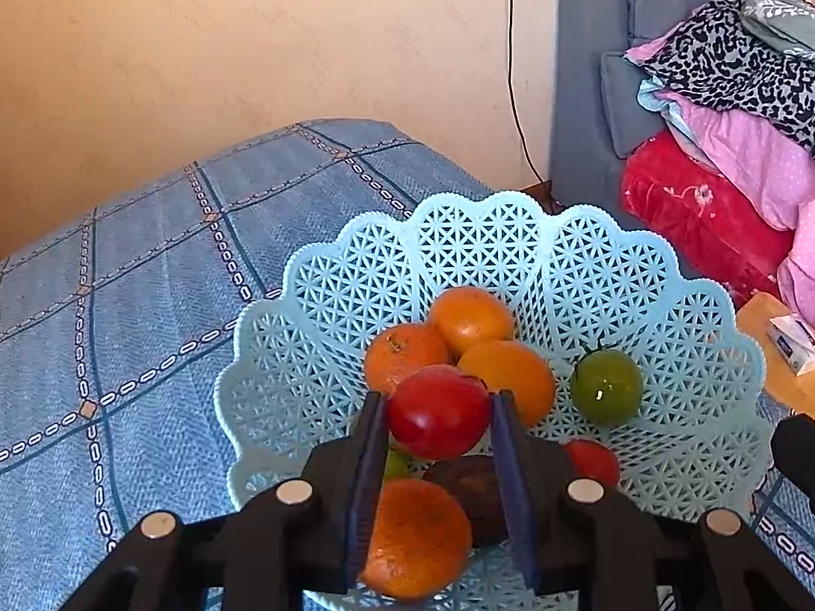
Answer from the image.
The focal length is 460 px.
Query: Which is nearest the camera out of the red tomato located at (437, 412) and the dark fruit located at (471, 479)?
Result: the red tomato
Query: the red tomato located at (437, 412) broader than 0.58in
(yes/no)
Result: yes
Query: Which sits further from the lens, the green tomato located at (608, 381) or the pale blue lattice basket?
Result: the pale blue lattice basket
